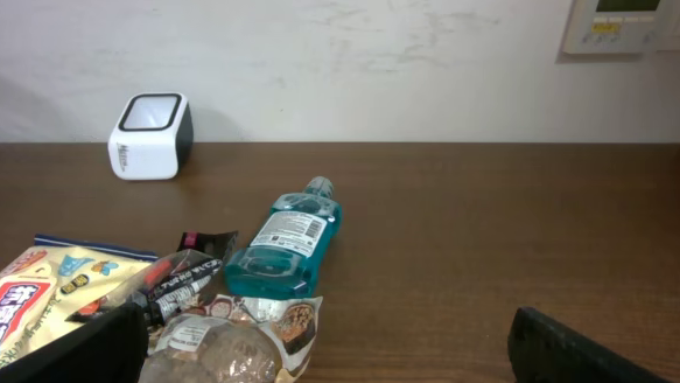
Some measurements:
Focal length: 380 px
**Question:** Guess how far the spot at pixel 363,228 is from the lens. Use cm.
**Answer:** I'd say 42.3 cm.

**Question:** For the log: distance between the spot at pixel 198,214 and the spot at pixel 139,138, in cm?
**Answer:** They're about 14.5 cm apart.

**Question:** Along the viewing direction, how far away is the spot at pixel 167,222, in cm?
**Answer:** Roughly 42.8 cm.

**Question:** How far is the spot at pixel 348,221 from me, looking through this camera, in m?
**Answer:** It's 0.434 m away.

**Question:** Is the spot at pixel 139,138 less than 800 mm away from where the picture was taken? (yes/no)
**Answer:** Yes

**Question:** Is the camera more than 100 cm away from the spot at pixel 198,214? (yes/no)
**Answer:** No

